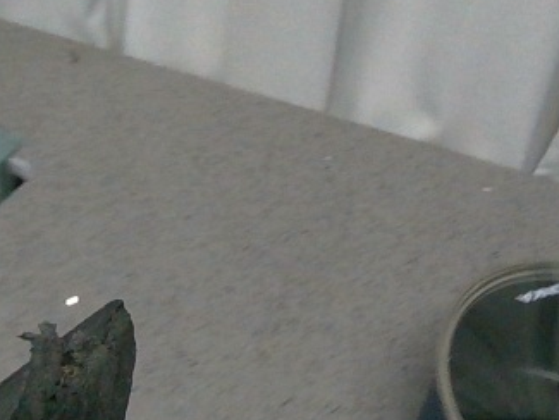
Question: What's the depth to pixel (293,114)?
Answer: ~629 mm

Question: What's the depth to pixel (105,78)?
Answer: ~639 mm

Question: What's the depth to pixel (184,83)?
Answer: ~645 mm

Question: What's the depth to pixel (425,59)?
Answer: ~571 mm

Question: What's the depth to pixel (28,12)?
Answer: ~684 mm

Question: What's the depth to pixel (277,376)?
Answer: ~411 mm

